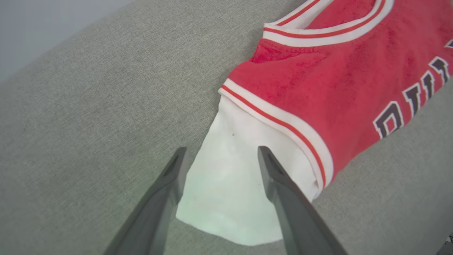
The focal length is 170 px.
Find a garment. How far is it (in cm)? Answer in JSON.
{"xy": [347, 68], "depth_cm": 15.7}
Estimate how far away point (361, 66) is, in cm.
15.5
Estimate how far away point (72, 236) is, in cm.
15.1
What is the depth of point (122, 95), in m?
0.181
